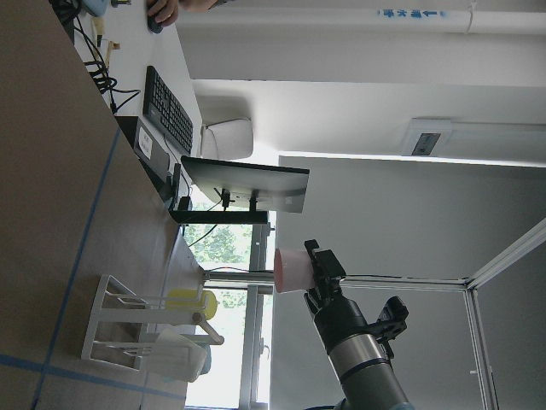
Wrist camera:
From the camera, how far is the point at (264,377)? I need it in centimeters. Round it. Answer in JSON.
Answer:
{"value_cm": 249}
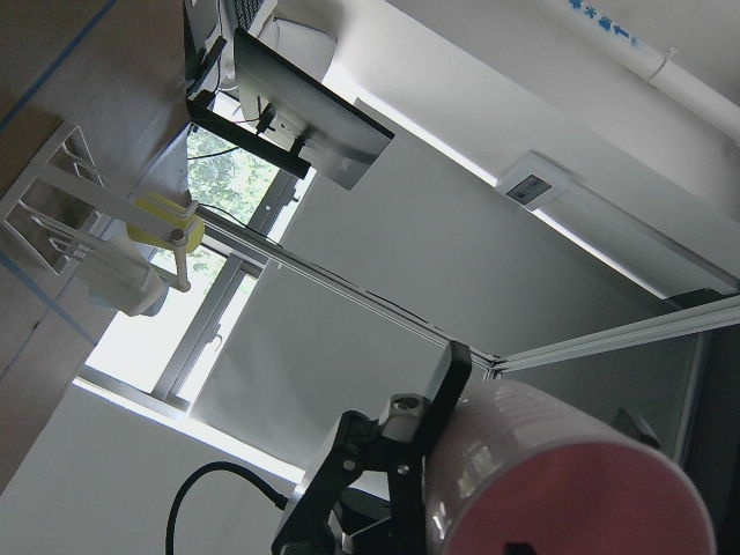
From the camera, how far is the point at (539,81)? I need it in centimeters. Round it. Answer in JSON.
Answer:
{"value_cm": 222}
